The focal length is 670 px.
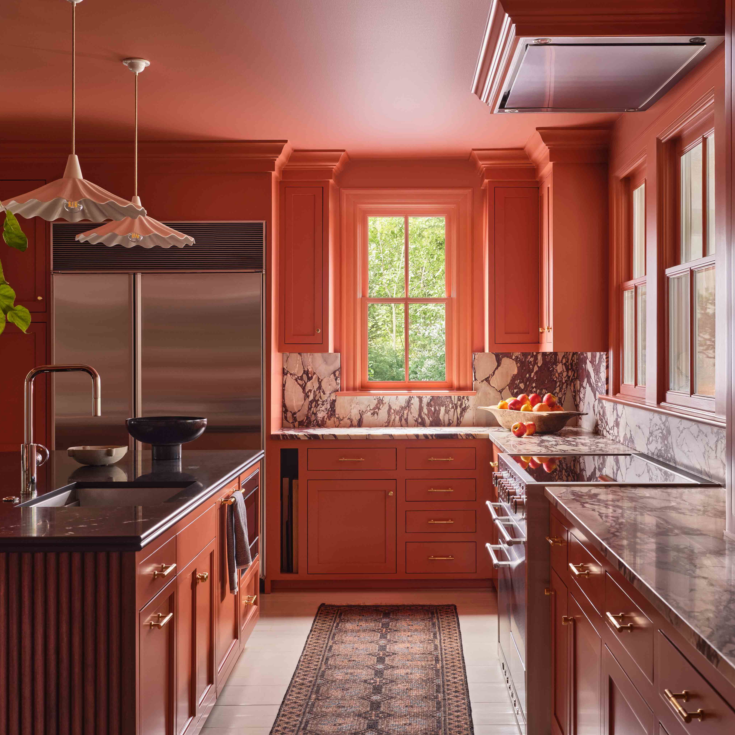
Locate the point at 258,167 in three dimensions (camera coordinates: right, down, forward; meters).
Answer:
(-0.66, -1.20, 4.02)

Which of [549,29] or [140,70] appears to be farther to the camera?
[140,70]

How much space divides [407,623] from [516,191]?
2.63 meters

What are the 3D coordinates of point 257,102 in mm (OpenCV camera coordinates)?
(-550, -1324, 3341)

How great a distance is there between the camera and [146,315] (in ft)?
13.1

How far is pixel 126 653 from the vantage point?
1591 millimetres

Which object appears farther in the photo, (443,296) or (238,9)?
(443,296)

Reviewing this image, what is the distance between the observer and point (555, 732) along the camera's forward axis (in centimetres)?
216

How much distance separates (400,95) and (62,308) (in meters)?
2.34

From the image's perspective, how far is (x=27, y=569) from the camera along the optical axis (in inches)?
62.0

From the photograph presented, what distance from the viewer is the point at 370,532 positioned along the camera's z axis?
3964mm

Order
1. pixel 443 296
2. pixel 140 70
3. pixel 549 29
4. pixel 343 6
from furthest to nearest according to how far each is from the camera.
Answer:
pixel 443 296
pixel 140 70
pixel 343 6
pixel 549 29

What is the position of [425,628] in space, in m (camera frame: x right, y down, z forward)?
(0.30, 1.33, 3.41)

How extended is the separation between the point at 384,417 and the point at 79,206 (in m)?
2.67

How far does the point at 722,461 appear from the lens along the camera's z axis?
235 centimetres

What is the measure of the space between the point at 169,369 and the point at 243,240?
89cm

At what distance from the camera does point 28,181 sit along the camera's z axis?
13.3ft

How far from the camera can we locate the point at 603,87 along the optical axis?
2.36m

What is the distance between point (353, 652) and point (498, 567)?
805 mm

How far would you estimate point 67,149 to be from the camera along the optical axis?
3.94 meters

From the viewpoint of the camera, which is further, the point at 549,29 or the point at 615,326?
the point at 615,326

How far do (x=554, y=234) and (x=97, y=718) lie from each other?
319cm

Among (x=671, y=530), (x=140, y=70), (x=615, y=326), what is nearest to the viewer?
(x=671, y=530)
